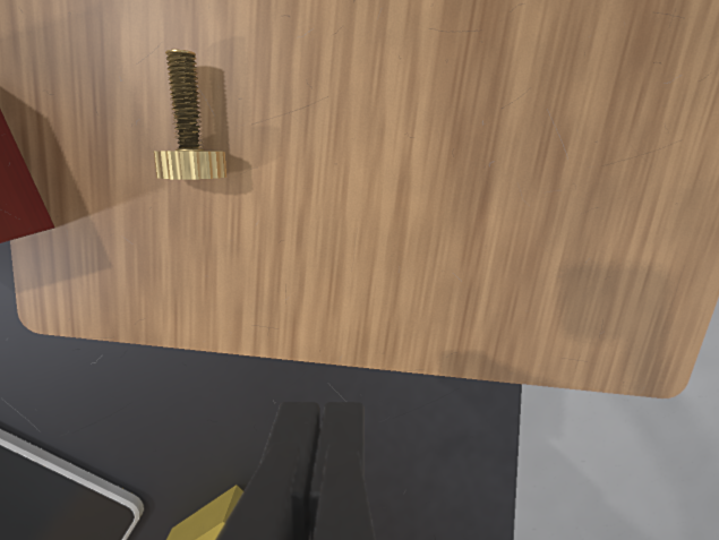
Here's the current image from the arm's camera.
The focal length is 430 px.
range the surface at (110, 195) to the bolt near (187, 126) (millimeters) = 59
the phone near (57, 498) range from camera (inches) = 10
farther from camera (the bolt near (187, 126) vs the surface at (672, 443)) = surface at (672, 443)
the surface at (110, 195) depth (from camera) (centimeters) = 21
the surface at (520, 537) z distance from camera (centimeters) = 122
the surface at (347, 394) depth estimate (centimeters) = 23
